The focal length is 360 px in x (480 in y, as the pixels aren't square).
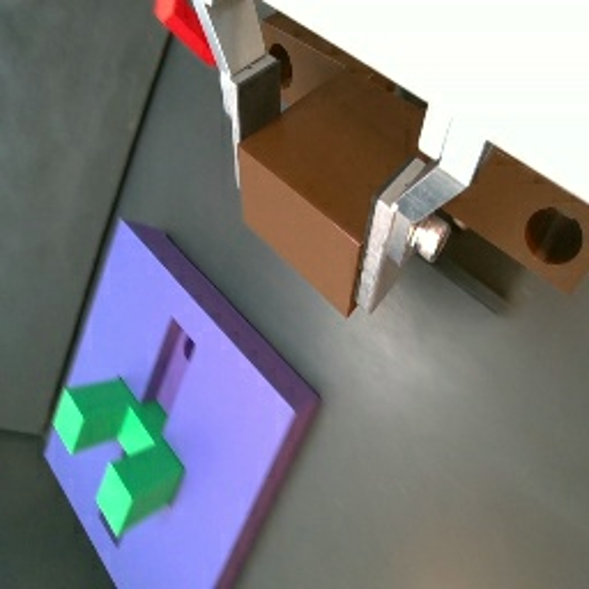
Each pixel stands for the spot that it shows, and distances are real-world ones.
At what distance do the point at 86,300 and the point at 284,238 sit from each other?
15.99 inches

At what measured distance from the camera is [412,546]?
0.279 meters

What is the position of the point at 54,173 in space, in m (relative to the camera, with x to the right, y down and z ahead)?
(-0.265, -0.105, 0.405)

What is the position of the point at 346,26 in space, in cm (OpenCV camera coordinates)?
(1.3, -4.5, 7.9)

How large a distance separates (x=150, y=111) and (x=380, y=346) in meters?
0.330

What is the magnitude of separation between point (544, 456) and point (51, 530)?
1.681 ft

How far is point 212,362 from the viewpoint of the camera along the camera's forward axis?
303 millimetres

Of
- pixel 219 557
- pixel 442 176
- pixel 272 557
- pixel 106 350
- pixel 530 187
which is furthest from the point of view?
pixel 106 350

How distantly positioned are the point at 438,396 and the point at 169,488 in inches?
9.02

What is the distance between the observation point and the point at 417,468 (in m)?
0.279

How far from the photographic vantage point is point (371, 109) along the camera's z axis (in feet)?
0.545

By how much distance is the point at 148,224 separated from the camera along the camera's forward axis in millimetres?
417

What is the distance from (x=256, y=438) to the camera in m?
0.283

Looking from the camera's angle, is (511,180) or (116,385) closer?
(511,180)

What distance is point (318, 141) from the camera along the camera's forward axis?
153 mm

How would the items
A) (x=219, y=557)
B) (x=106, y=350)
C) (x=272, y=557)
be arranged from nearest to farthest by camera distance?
(x=219, y=557) → (x=272, y=557) → (x=106, y=350)

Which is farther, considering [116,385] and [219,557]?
[116,385]

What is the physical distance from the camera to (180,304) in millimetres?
321

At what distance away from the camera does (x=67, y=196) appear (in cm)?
41.6

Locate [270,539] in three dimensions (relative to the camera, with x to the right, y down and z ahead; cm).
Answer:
(-1.6, 17.1, 33.7)

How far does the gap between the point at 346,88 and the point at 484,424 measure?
0.666 feet

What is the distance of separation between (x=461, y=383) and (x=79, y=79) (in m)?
0.437

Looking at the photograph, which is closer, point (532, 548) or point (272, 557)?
point (532, 548)
